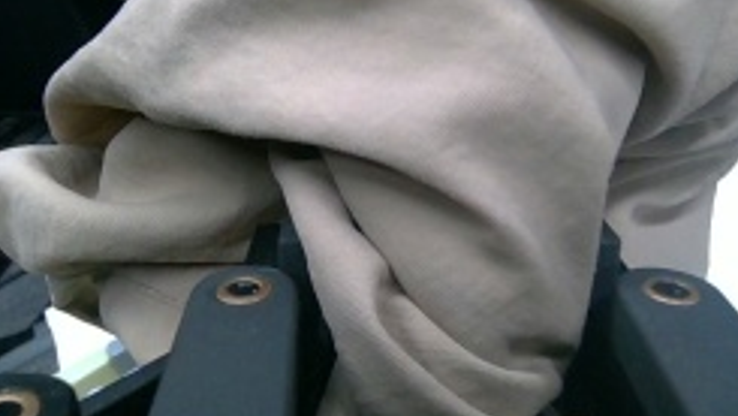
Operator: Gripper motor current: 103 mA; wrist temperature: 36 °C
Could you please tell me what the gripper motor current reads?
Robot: It reads 103 mA.
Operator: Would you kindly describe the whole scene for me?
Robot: Folded and bunched beige fabric fills most of the view, close to the camera. Dark gripper parts with copper-coloured ring fittings show along the bottom, and there are bright patches at the lower left and right edges.
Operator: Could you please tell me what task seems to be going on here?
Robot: The gripper seems to be holding or handling a piece of fabric.
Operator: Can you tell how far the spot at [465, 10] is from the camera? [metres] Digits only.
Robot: 0.074
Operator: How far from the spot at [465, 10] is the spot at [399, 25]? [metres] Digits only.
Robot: 0.008
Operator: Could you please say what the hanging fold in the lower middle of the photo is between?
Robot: It is between two dark gripper parts that have copper-coloured rings.
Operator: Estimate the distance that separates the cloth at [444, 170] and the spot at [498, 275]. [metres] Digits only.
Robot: 0.014
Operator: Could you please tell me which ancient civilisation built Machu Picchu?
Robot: Machu Picchu was built by the Inca civilisation in the fifteenth century.
